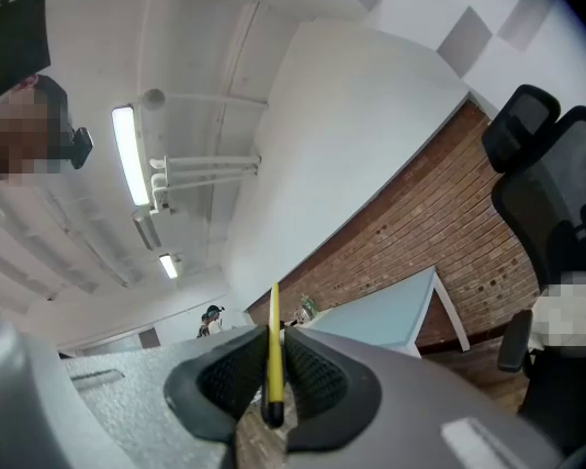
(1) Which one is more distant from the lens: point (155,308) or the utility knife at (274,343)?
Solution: I think point (155,308).
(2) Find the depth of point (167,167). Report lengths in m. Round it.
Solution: Roughly 1.37 m.
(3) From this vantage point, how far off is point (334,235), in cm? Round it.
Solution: Depth: 166 cm.
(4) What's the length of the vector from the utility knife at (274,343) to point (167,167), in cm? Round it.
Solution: It's about 194 cm.
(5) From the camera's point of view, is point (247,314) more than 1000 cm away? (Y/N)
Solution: N
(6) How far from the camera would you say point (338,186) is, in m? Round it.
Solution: That's 1.35 m.
